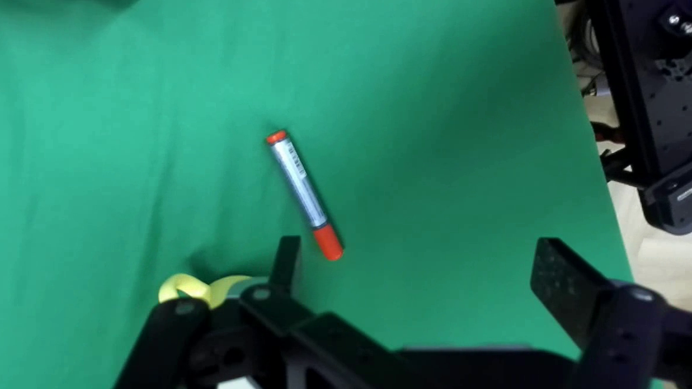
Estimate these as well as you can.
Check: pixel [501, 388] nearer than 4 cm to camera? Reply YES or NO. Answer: NO.
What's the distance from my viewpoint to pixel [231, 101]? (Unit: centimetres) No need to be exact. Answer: 36 cm.
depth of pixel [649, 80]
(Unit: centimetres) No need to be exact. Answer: 43 cm.
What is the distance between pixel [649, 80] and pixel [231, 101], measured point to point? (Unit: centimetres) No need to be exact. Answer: 40 cm.
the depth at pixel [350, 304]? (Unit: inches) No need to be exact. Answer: 17 in.
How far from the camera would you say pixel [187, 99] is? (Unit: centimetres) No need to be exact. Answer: 35 cm.
